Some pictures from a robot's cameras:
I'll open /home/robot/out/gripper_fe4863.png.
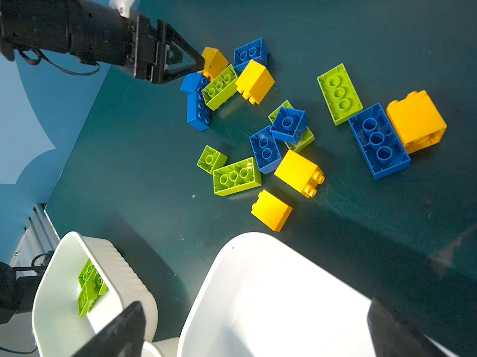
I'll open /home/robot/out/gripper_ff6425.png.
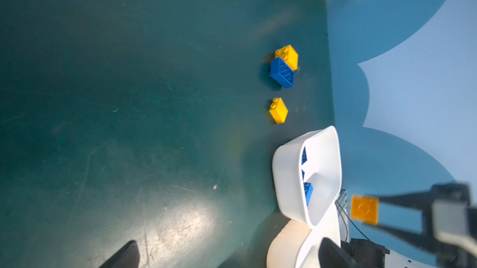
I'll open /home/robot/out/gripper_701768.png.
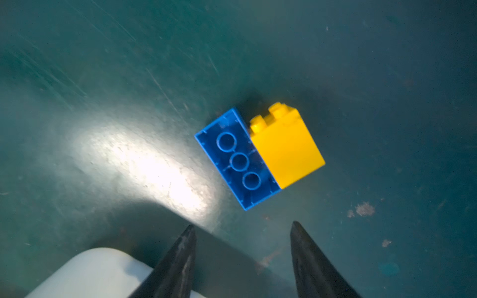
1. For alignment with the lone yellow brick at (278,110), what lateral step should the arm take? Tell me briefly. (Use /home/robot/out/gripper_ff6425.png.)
Around 10 cm right.
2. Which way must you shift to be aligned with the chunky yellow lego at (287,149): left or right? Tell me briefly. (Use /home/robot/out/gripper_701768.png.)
Right for the chunky yellow lego at (287,149).
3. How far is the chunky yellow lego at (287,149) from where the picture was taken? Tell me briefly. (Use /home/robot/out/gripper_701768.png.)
10 cm from the camera.
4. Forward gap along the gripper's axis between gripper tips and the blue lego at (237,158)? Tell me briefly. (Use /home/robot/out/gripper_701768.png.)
The blue lego at (237,158) is 4 cm ahead.
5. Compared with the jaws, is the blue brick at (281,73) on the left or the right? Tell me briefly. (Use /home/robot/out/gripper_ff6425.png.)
I'd say right.
